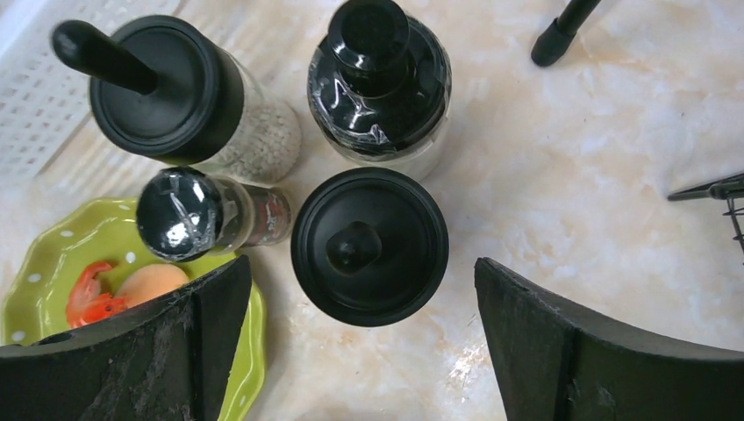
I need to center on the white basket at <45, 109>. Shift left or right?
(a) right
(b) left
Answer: (b)
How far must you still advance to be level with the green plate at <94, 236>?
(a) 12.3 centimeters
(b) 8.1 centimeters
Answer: (b)
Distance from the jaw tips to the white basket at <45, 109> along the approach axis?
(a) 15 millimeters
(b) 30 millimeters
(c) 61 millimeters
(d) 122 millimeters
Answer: (d)
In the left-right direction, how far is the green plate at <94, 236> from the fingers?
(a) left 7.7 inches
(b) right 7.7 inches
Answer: (a)
